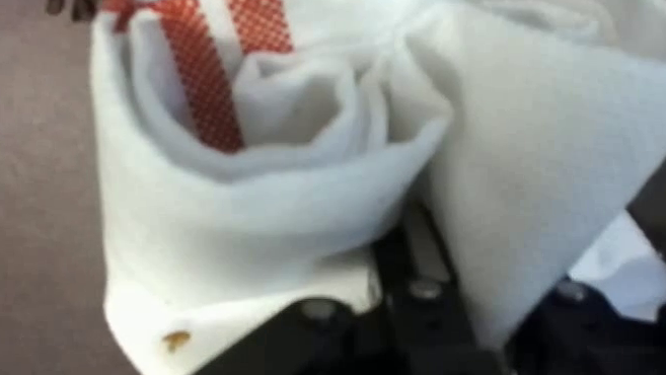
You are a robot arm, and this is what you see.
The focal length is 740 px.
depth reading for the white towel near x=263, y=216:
13.8 cm
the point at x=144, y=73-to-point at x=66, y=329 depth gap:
6.5 cm
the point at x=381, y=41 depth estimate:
15.2 cm
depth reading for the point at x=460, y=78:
14.4 cm
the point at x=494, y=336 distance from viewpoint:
13.7 cm
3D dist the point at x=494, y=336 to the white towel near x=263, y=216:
4.8 cm
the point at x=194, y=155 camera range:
13.7 cm
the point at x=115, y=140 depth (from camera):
13.5 cm
